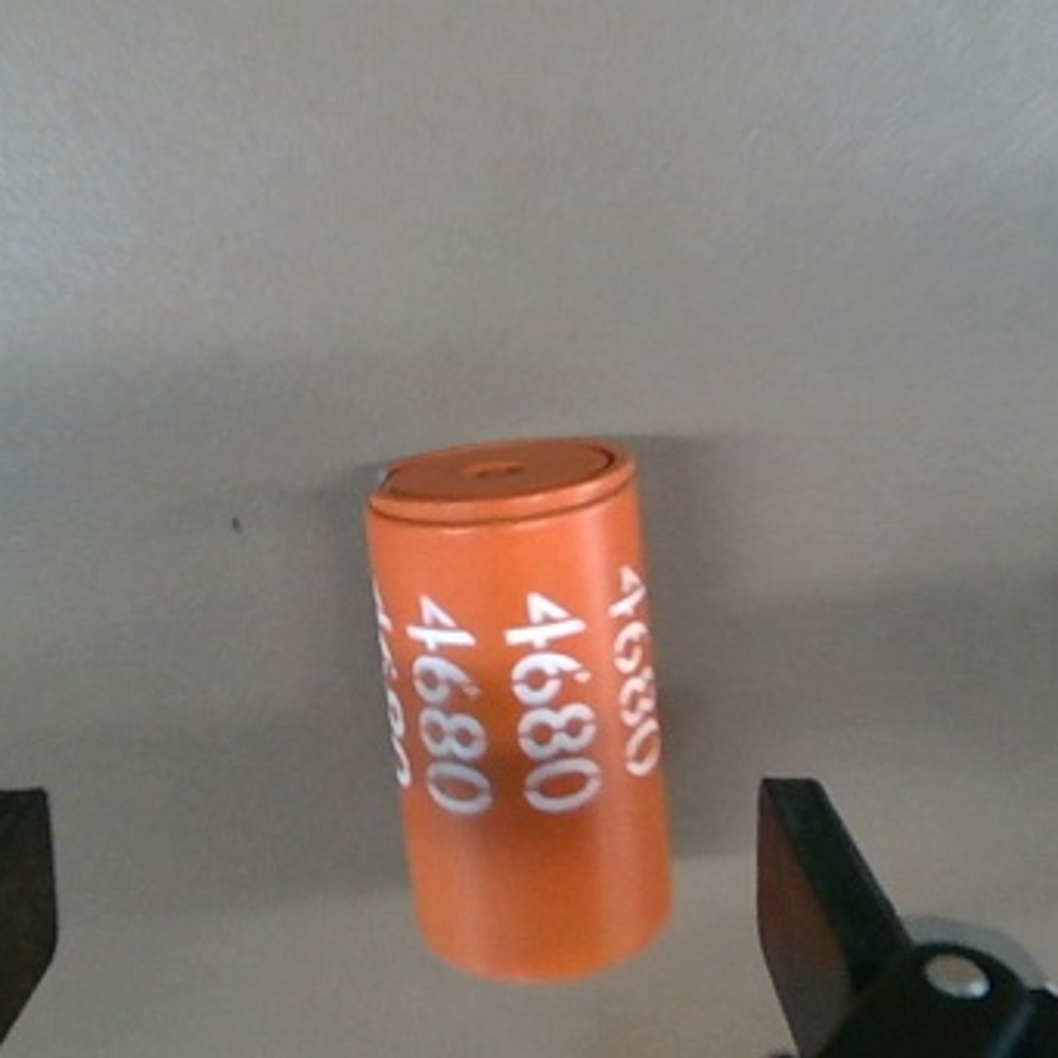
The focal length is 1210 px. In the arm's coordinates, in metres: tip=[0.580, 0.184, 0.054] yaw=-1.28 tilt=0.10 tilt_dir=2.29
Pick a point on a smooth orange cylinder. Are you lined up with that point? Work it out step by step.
Smooth orange cylinder: pixel (525, 705)
Spot straight below the gripper: (436, 731)
Offset right in the picture ≈ 0.014 m
Offset up in the picture ≈ 0.005 m
Picture right, in the arm's axes = (cos(yaw), sin(yaw)) = (cos(-1.28), sin(-1.28)) = (0.287, -0.958)
Picture up, in the arm's axes = (-sin(yaw), cos(yaw)) = (0.958, 0.287)
Move = offset right × picture right + offset up × picture up = 0.014 × (0.287, -0.958) + 0.005 × (0.958, 0.287) = (0.009, -0.012) m
Target = tip + move = (0.580, 0.184) + (0.009, -0.012) = (0.589, 0.172) m
Distance to move = √(0.009² + (-0.012)²) = 0.015 m
Lined up (within 0.02 m)? 0.015 < 0.02, so yes
